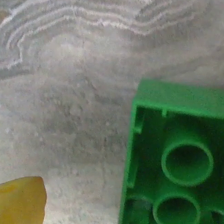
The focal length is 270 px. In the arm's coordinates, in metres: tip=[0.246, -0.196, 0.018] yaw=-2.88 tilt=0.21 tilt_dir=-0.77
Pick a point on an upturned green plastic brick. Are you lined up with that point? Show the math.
Upturned green plastic brick: at (189, 179)
Spot straight below the gripper: (145, 191)
Offset right in the image ≈ 0.014 m
Offset up in the image ≈ 0.017 m
Image right, in the arm's axes = (cos(yaw), sin(yaw)) = (cos(-2.88), sin(-2.88)) = (-0.966, -0.259)
Image up, in the arm's axes = (-sin(yaw), cos(yaw)) = (0.259, -0.966)
Move = offset right × image right + offset up × image up = 0.014 × (-0.966, -0.259) + 0.017 × (0.259, -0.966) = (-0.009, -0.020) m
Target = tip + move = (0.246, -0.196) + (-0.009, -0.020) = (0.237, -0.216) m
Distance to move = √((-0.009)² + (-0.020)²) = 0.022 m
Lined up (within 0.02 m)? 0.022 ≥ 0.02, so no
